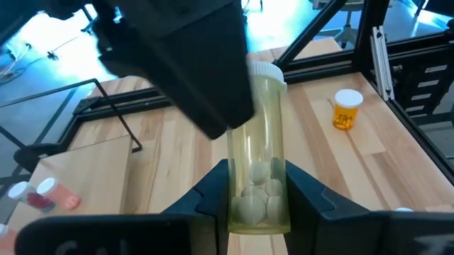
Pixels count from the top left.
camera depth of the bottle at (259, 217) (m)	0.073
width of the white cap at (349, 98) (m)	0.045
